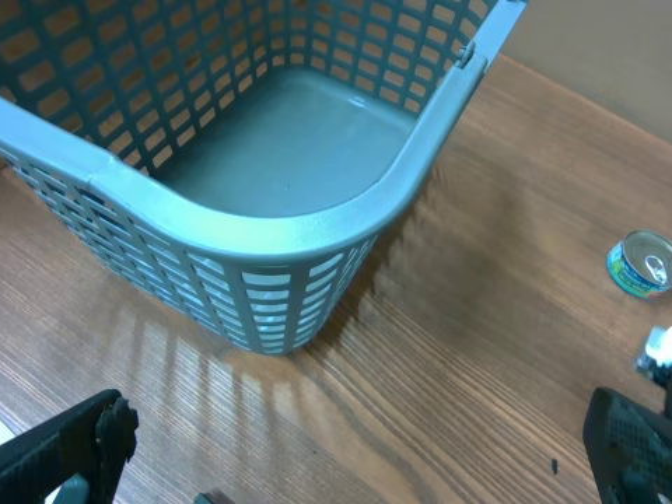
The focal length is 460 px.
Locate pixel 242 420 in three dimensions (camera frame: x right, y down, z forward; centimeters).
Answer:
(-8.0, 14.6, 39.6)

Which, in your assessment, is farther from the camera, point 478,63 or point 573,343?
point 573,343

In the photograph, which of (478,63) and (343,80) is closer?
(478,63)

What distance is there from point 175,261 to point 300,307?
0.080 m

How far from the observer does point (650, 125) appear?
66.6 centimetres

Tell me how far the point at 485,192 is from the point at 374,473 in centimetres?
35.6

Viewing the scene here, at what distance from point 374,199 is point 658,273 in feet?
1.503

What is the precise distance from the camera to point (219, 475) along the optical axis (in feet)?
1.221

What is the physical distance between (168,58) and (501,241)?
39.9 centimetres

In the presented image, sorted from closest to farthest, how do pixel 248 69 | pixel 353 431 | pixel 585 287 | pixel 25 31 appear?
pixel 25 31 → pixel 353 431 → pixel 585 287 → pixel 248 69

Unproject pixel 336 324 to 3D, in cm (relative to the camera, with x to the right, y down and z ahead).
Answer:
(0.1, 7.1, 45.1)

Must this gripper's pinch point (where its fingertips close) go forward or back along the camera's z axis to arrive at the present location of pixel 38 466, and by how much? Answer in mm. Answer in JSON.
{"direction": "back", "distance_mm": 23}

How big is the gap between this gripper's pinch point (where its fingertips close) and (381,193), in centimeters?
10.4

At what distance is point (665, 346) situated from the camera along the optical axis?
0.339m

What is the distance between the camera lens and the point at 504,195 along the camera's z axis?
0.564 m

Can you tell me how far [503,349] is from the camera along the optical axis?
1.482 feet

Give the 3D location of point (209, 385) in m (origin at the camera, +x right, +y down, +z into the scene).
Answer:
(-0.112, 0.119, 0.409)

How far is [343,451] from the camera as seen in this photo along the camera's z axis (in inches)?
15.33

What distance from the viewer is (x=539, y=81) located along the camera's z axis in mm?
702

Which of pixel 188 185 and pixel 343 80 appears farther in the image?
pixel 343 80

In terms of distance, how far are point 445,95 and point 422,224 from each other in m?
0.316

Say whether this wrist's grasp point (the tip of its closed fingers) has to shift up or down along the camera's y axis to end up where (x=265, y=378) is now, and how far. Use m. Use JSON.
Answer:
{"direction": "down", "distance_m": 0.081}

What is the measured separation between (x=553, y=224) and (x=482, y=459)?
0.985ft

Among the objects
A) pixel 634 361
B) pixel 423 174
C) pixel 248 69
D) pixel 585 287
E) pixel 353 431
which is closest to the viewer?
pixel 423 174

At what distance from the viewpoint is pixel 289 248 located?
6.44 inches

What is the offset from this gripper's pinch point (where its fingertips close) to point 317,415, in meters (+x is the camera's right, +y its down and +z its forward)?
(-0.020, 0.111, 0.308)

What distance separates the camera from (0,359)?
0.407 m
